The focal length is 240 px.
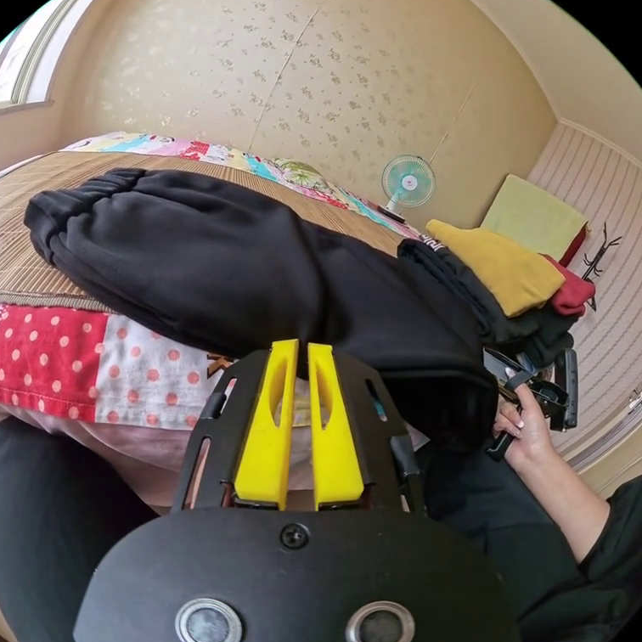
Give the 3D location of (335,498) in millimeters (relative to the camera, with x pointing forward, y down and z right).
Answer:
(55, 49, 5)

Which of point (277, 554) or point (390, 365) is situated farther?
point (390, 365)

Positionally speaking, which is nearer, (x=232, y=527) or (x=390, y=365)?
(x=232, y=527)

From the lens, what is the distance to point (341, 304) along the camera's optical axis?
0.192m

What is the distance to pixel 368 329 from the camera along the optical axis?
0.606ft

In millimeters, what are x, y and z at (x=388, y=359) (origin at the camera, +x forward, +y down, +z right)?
(159, 26, 46)

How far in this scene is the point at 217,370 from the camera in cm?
13.8

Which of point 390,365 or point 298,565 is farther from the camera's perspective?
point 390,365

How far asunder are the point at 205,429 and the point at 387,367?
0.403 feet

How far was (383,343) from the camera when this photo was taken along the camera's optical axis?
0.173 metres

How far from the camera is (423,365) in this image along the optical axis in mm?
160

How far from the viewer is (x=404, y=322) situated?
20.2cm

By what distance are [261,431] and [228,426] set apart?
0.038ft

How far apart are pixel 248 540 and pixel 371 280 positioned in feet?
0.715

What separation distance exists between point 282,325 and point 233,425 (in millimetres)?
88

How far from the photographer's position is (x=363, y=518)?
0.044m

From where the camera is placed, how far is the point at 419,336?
0.628 feet

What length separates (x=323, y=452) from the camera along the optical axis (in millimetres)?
68

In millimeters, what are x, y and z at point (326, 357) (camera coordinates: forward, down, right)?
(112, 17, 3)

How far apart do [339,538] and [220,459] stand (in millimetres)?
42

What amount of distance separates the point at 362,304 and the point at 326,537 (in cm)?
17.6
